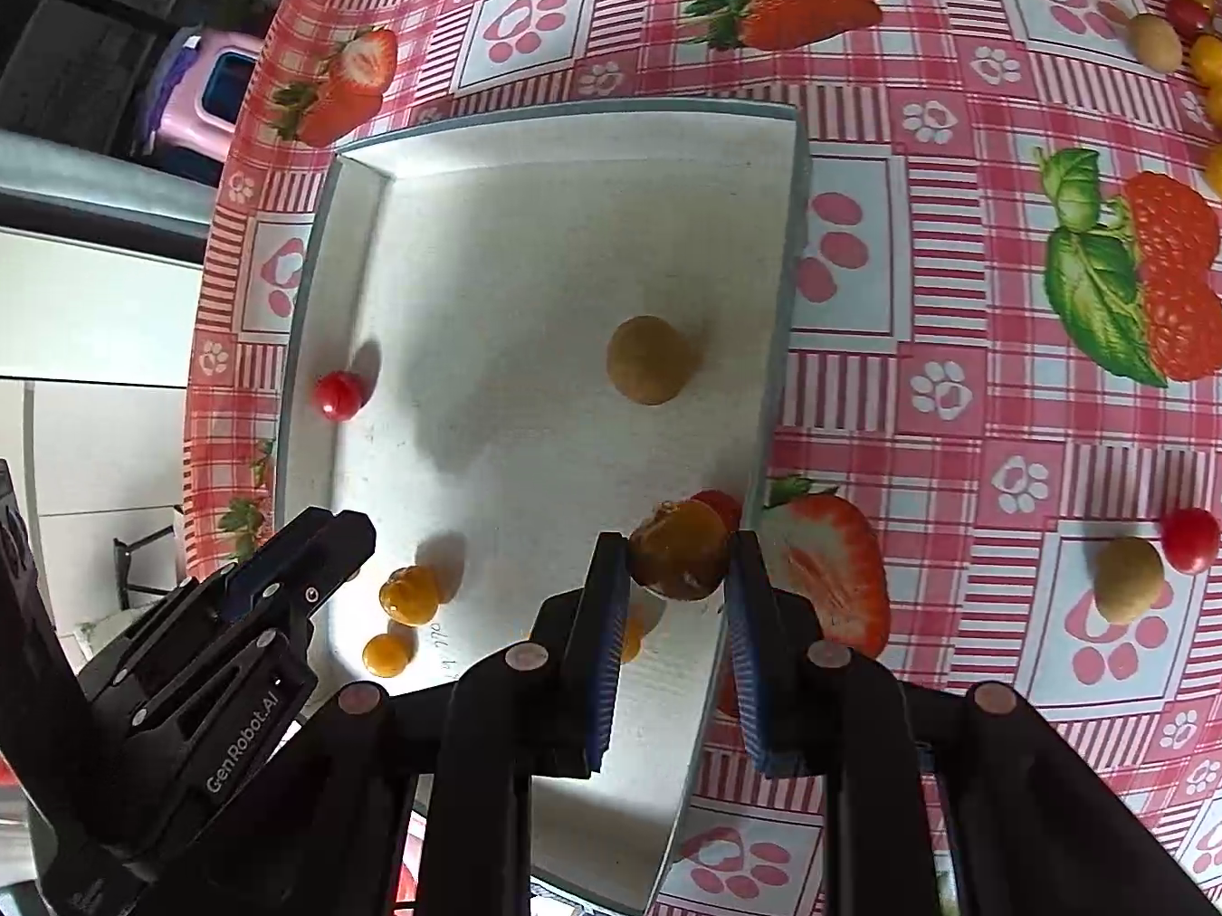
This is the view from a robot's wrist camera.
If I crop a thin strip at a time from the right side, which of the tan fruit at <1129, 578> or the dark orange-brown tomato at <679, 549> stays in the picture longer? Format: JSON
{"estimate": "the dark orange-brown tomato"}
If you stood facing the lens, would the tan fruit at <1129, 578> be on your right compared to the dark orange-brown tomato at <679, 549>? Format: JSON
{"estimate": "no"}
